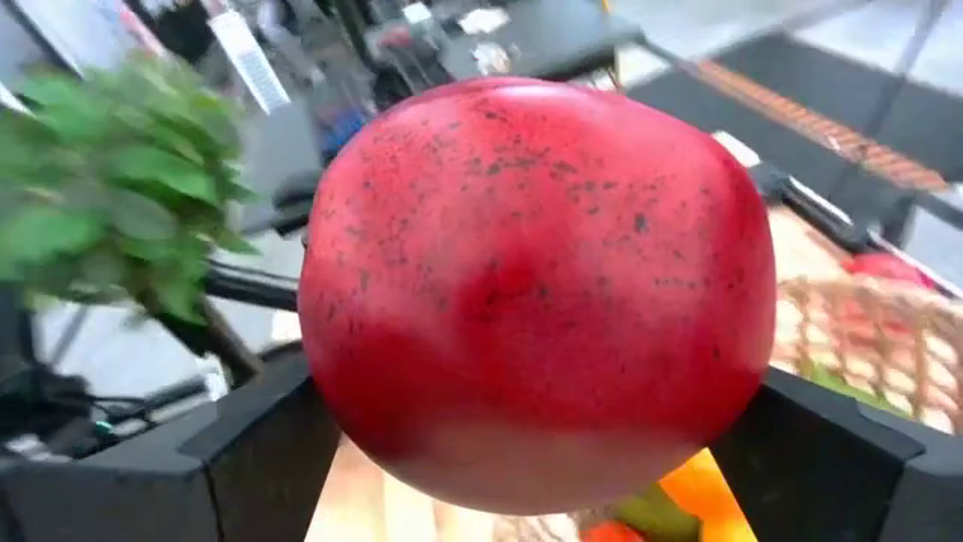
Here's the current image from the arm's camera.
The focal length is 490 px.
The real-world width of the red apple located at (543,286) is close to 74 mm.
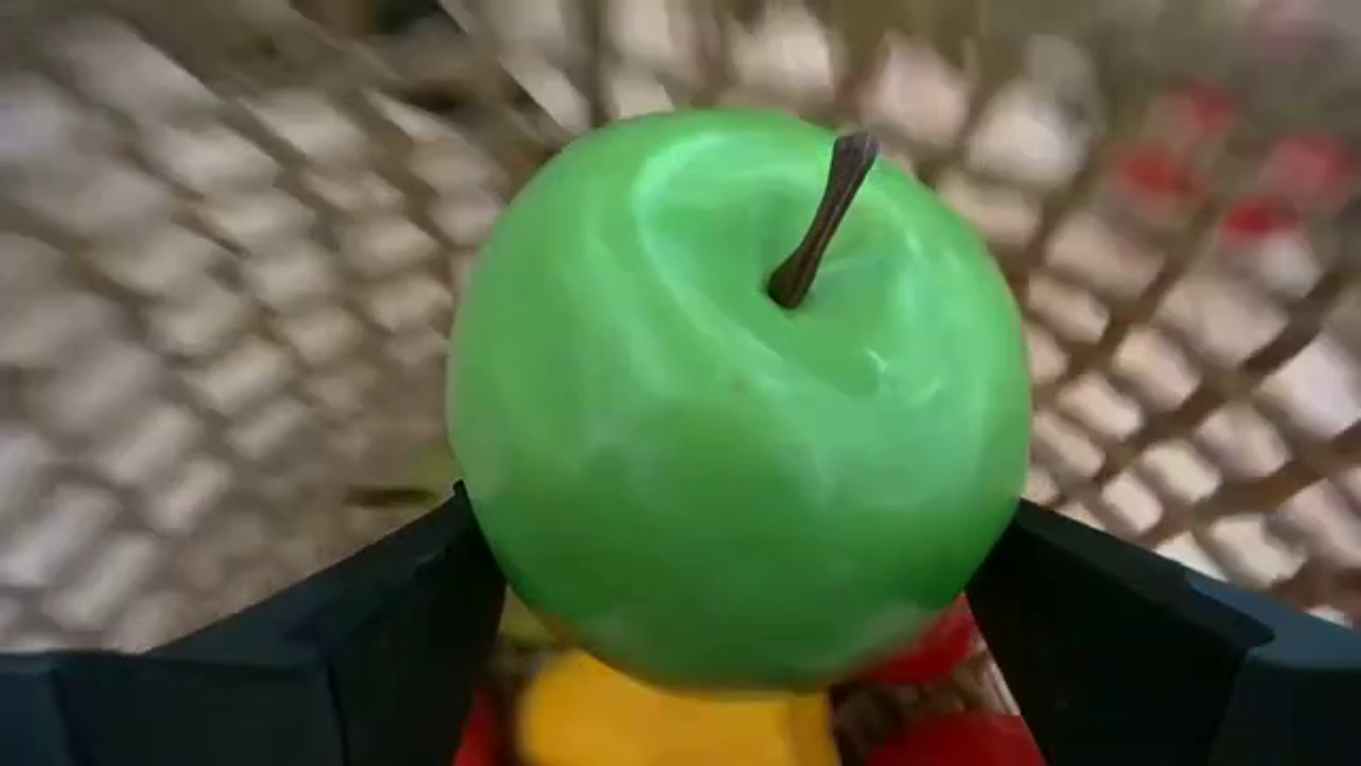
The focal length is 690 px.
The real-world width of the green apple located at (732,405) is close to 70 mm.
